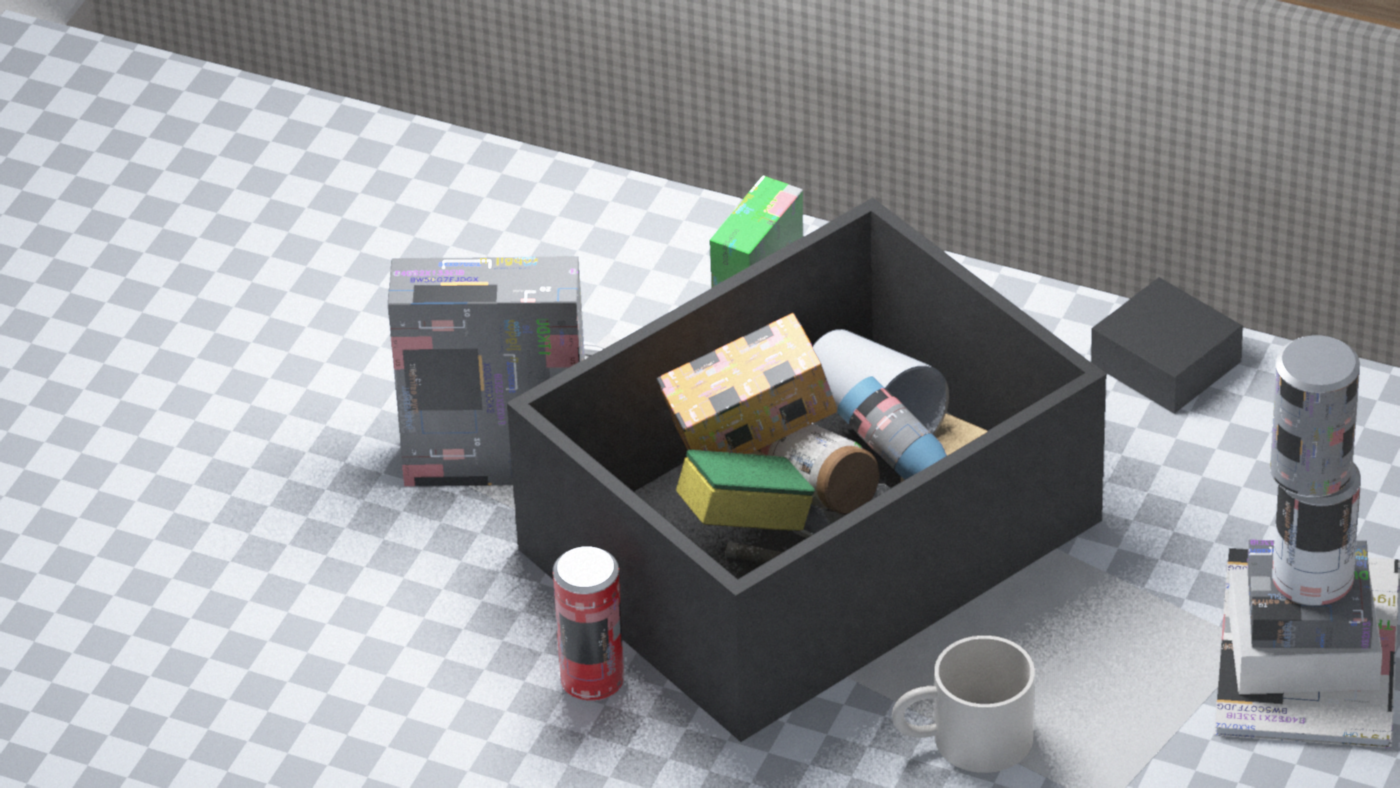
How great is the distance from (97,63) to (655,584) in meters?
0.989

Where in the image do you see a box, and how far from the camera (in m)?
(475, 356), 4.455 m

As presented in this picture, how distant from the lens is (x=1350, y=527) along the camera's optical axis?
13.936ft

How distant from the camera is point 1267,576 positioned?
14.189 ft

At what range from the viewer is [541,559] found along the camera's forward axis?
14.667 feet

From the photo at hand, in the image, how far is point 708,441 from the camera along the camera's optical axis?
4.392 meters

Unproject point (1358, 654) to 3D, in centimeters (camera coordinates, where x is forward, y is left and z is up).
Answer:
(430.3, -53.7, -21.3)

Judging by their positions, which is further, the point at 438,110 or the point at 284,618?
the point at 438,110

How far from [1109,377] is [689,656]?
0.533m

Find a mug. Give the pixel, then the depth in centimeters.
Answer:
(978, 704), 424.1 centimeters

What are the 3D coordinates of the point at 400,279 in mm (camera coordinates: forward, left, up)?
(4438, 252, 96)

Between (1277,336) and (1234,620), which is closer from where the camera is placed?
(1234,620)

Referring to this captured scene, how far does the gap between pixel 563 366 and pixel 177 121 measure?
2.123 feet

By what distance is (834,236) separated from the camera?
14.884 feet

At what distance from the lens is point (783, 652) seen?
14.094 feet

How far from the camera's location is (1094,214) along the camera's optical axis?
4.895 m

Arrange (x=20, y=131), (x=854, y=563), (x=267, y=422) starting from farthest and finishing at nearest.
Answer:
(x=20, y=131) > (x=267, y=422) > (x=854, y=563)

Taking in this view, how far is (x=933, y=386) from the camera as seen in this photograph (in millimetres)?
4501

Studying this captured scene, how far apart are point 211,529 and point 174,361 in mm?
221
